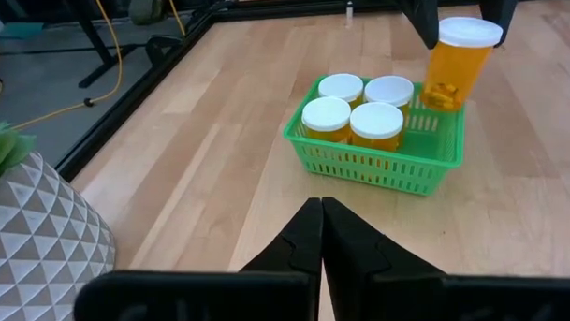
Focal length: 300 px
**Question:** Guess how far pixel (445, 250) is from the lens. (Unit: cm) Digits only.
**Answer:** 24.2

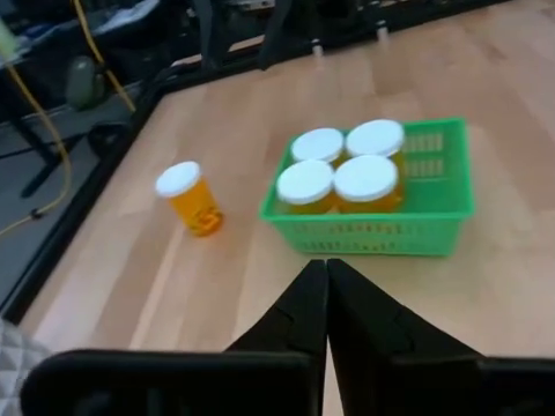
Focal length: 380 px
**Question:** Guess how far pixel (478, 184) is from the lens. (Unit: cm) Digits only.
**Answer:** 32.4

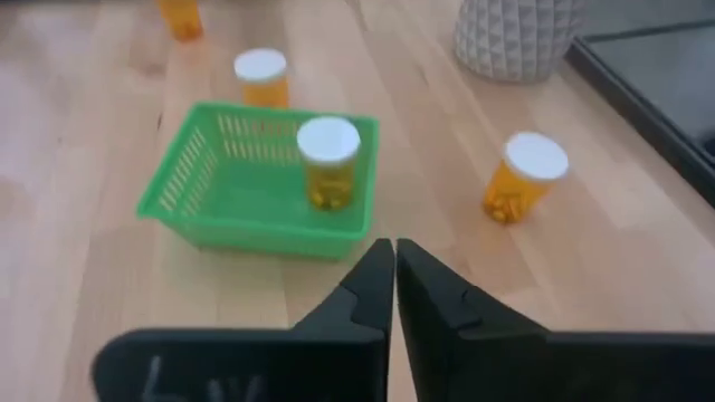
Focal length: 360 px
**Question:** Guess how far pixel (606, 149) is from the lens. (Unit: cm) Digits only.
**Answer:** 36.1

